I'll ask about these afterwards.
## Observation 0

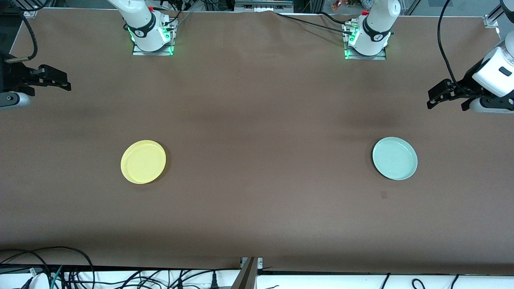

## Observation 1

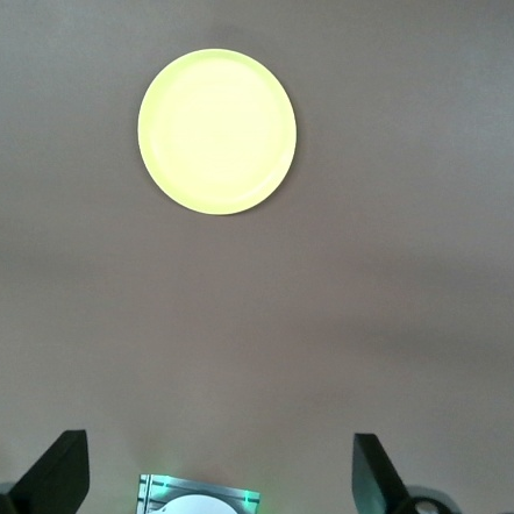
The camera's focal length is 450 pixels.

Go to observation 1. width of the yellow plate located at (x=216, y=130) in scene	187mm
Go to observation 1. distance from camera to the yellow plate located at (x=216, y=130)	538mm
